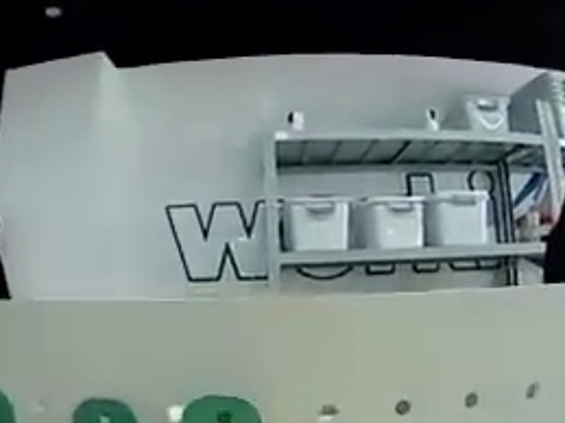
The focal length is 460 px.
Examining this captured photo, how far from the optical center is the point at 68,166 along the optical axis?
250.5 cm

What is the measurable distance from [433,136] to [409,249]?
57.5 cm

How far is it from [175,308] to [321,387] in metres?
0.055

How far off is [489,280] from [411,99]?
47.49 inches

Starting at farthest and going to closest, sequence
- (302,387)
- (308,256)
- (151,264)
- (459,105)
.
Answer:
(151,264), (459,105), (308,256), (302,387)

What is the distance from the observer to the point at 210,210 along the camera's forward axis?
2.669 metres

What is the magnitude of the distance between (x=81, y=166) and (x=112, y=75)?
67.3 centimetres

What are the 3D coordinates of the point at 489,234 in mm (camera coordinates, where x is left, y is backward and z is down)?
(-1317, -2720, 118)

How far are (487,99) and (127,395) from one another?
2610mm

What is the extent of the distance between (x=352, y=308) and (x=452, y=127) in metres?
2.434

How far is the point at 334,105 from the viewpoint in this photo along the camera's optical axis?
9.055 feet

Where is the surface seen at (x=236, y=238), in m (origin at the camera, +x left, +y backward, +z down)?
(0.262, -2.651, 0.157)

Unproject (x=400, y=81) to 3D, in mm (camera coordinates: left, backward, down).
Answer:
(-762, -2804, -826)

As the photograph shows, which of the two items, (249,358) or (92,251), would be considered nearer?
(249,358)

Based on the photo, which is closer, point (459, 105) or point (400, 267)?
point (459, 105)

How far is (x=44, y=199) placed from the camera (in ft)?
8.062

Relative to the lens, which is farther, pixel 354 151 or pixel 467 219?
pixel 354 151

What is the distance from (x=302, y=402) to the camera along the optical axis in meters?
0.144

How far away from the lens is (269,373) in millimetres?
145

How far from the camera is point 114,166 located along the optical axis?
2.615 m

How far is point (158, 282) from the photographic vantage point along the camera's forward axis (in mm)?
2563

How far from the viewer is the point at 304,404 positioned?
14.4 cm

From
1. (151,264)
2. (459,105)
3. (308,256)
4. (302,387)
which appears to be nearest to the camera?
(302,387)
